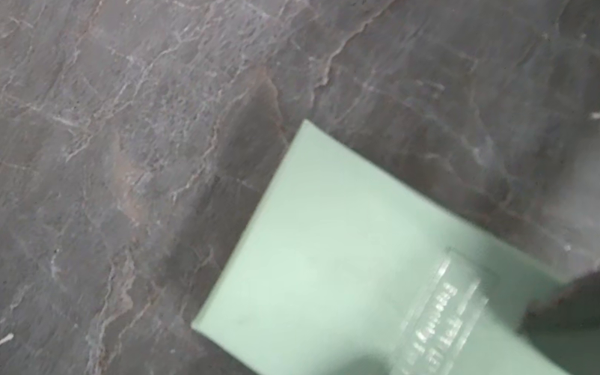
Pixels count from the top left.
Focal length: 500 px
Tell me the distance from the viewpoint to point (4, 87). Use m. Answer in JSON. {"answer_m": 0.148}
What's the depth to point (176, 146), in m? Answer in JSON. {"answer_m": 0.148}
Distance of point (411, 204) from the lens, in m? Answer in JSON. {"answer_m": 0.113}
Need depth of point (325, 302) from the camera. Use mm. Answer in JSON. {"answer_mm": 110}
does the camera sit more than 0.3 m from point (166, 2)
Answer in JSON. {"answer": false}
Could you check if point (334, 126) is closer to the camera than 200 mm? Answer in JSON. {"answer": true}
